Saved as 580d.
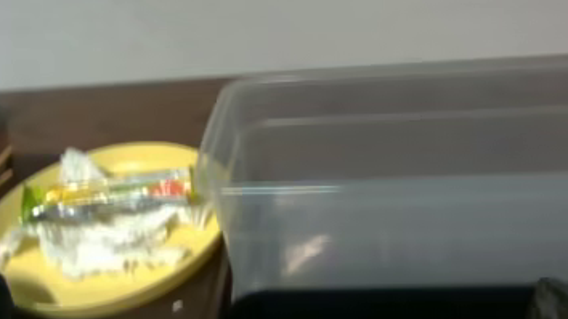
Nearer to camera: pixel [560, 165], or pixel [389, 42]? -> Going with pixel [560, 165].
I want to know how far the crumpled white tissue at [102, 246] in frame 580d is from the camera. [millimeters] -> Somewhere near 356 millimetres.
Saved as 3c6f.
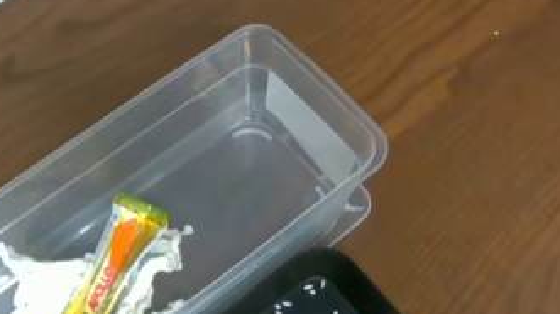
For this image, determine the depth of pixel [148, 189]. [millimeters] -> Around 429 millimetres.
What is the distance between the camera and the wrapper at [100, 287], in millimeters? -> It's 365 millimetres away.
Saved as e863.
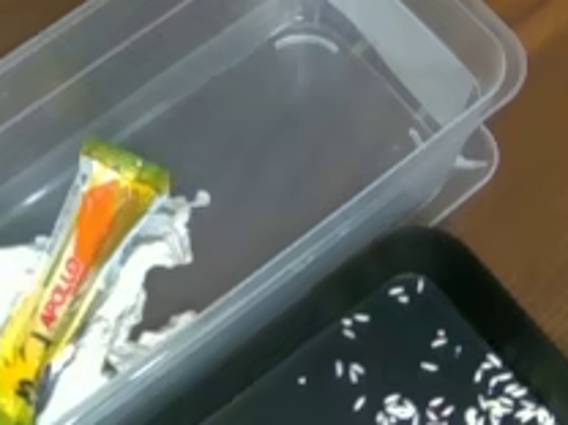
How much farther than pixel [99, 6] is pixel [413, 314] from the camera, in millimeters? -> That's about 54 millimetres.
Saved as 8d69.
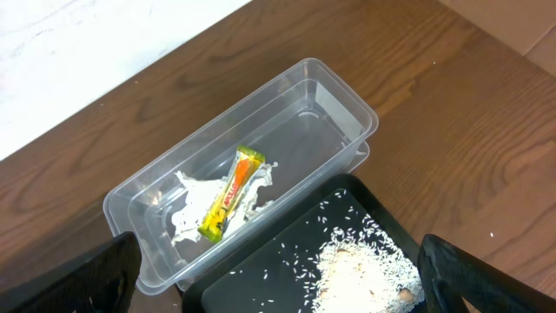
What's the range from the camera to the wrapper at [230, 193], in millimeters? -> It's roughly 388 millimetres from the lens.
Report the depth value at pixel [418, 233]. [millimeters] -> 370 millimetres from the camera.
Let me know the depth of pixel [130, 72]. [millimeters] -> Looks like 522 millimetres.
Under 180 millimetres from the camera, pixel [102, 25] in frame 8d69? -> no
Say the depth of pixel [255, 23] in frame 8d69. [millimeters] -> The camera is 543 millimetres from pixel [255, 23] in frame 8d69.
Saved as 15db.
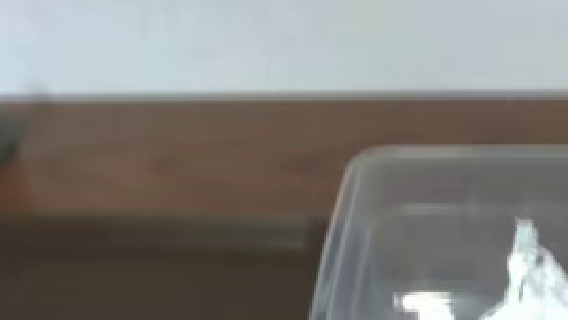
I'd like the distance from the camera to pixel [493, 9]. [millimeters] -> Somewhere near 541 millimetres.
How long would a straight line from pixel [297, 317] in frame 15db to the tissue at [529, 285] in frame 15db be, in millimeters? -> About 131 millimetres, straight-line.
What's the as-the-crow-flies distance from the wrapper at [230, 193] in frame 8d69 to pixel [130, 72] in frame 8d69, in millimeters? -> They're about 323 millimetres apart.
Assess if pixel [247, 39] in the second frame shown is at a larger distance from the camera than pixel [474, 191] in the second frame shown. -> no
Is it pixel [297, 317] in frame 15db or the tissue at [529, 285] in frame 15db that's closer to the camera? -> It's the tissue at [529, 285] in frame 15db.
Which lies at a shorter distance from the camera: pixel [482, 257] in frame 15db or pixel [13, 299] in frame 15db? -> The closer one is pixel [482, 257] in frame 15db.
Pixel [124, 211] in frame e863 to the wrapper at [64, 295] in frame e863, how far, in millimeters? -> It's about 45 millimetres.
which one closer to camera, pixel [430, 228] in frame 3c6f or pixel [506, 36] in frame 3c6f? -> Pixel [430, 228] in frame 3c6f is nearer the lens.
